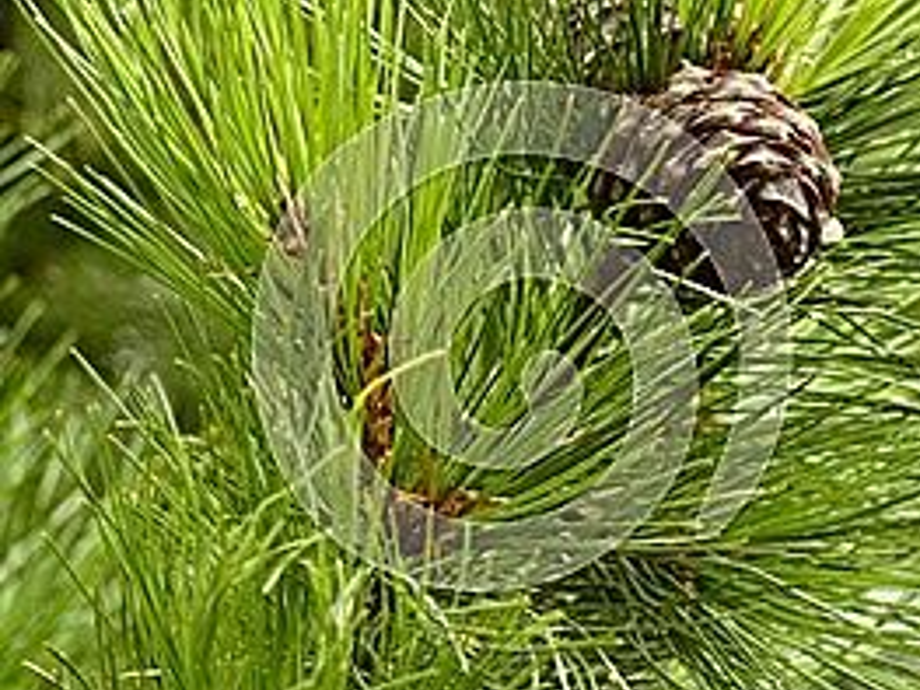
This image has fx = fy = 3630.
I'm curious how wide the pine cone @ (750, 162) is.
52 mm.
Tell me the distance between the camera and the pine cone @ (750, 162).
928 mm.
